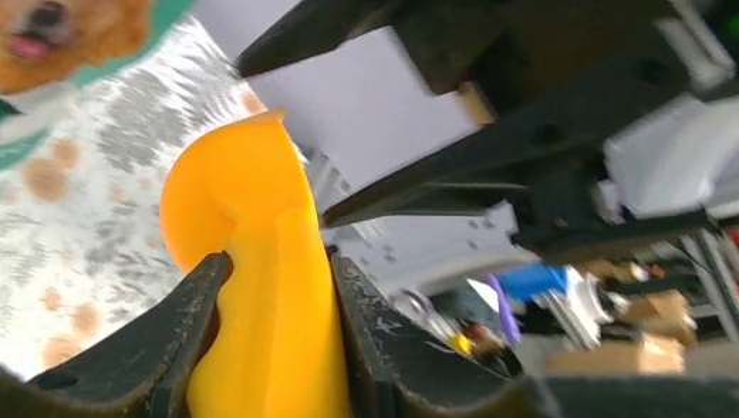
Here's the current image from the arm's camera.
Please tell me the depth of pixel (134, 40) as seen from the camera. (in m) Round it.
0.36 meters

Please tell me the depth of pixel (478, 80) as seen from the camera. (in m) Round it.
0.25 meters

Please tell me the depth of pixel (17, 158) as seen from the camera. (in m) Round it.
0.45 meters

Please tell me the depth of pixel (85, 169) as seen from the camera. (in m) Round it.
0.60 meters

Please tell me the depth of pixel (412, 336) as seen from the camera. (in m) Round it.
0.10 meters

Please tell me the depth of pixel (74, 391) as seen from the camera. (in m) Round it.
0.07 meters

